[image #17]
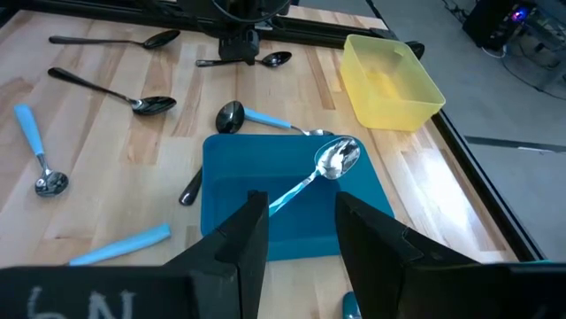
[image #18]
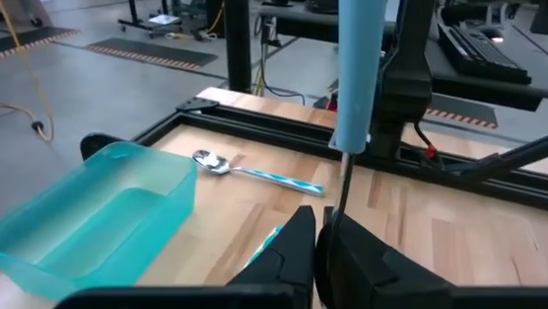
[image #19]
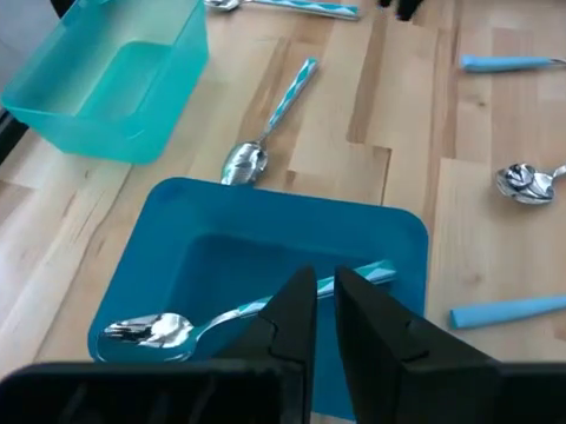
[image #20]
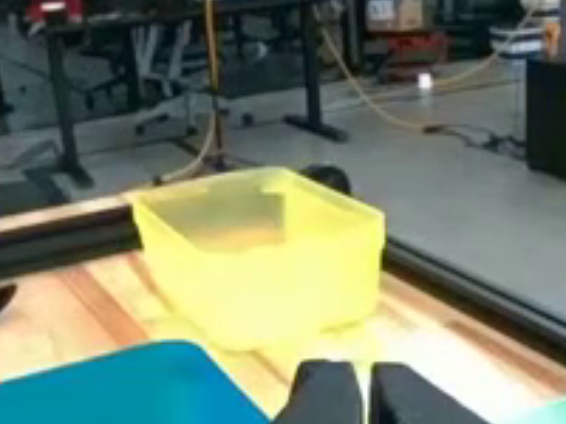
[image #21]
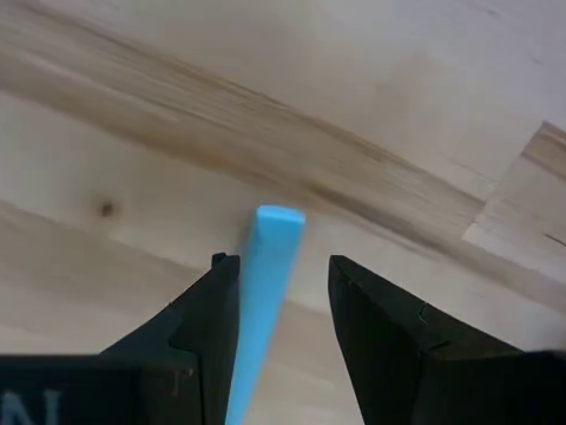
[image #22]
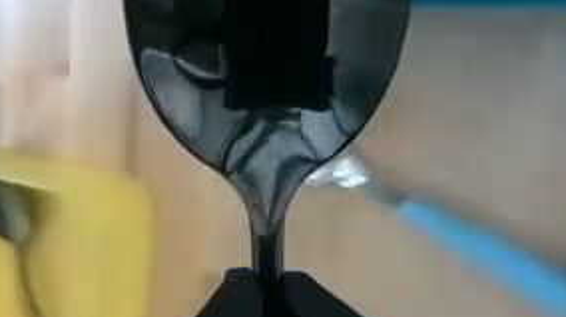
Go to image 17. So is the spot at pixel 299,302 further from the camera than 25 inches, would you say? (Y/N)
N

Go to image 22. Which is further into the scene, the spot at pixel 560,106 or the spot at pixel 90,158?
the spot at pixel 90,158

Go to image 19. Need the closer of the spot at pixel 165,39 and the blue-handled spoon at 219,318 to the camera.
the blue-handled spoon at 219,318

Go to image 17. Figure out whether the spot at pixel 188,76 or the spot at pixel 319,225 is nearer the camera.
the spot at pixel 319,225

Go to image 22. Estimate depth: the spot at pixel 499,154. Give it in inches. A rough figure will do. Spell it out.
ten inches

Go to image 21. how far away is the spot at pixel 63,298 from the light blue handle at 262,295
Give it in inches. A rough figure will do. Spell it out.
three inches

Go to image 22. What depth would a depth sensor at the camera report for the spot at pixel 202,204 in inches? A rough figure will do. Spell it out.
twelve inches

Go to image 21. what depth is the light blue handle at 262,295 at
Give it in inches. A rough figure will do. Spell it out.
five inches

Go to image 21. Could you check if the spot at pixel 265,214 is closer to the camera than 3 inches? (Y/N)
N

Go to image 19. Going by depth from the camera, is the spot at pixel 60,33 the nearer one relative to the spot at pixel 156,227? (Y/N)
N

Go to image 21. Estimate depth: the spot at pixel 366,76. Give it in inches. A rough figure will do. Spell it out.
four inches

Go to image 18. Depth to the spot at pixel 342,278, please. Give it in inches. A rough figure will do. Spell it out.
three inches

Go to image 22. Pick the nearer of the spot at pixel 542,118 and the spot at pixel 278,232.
the spot at pixel 278,232

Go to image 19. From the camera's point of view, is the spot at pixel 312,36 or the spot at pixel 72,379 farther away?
the spot at pixel 312,36

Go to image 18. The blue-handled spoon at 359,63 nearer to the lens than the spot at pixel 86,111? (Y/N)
Y

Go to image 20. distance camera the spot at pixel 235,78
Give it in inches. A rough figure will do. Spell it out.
two hundred nine inches

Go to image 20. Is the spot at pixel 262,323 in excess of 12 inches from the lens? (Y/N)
Y

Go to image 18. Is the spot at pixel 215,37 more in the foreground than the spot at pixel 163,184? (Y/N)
N

